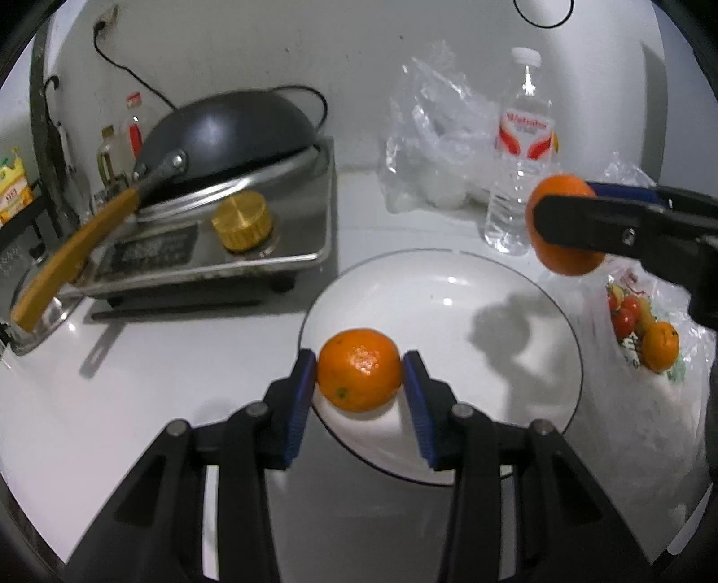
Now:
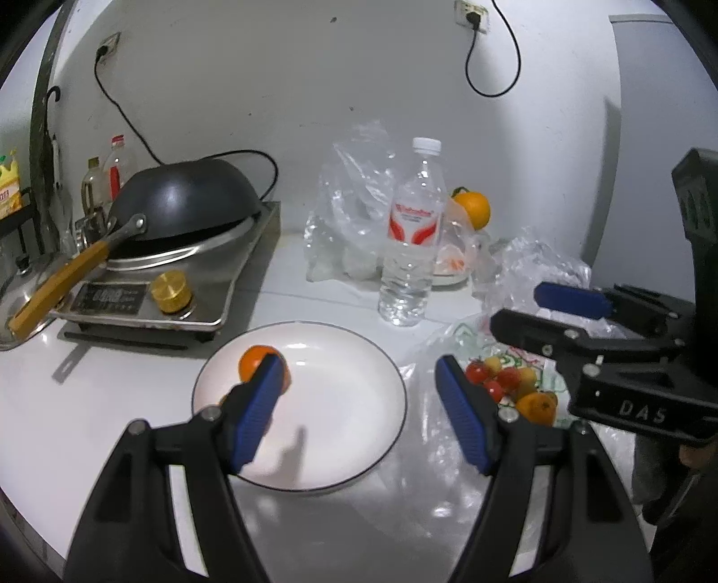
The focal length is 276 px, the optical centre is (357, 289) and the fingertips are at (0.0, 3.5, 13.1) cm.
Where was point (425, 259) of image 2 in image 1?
[540, 177]
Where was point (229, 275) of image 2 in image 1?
[316, 197]
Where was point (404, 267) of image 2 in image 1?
[520, 185]
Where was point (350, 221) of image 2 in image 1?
[441, 139]
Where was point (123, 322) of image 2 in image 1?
[169, 278]
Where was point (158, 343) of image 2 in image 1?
[218, 303]
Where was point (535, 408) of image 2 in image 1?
[668, 336]
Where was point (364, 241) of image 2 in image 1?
[464, 160]
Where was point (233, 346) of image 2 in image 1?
[343, 284]
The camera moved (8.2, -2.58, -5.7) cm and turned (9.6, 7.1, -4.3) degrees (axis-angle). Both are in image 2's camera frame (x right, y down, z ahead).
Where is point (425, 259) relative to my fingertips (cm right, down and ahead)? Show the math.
Match in image 1: (540, 177)
Lens distortion: too large to triangulate
Depth ≈ 30.3 cm
Right of the camera ≈ 7.7 cm
Down from the camera ≈ -3.4 cm
From the fingertips = (right, down, depth) - fingertips = (7.7, -3.4, 30.3) - (0.0, 3.5, 13.1) = (7.7, -6.9, 17.2) cm
Would the fingertips close on that exact spot? no
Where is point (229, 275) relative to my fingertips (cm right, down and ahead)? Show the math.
Match in image 1: (316, 197)
Lens distortion: too large to triangulate
Depth ≈ 26.6 cm
Right of the camera ≈ -13.3 cm
Down from the camera ≈ -1.5 cm
From the fingertips = (right, down, depth) - fingertips = (-13.3, -1.5, 26.6) - (0.0, 3.5, 13.1) = (-13.3, -5.0, 13.5) cm
Would the fingertips close on that exact spot? no
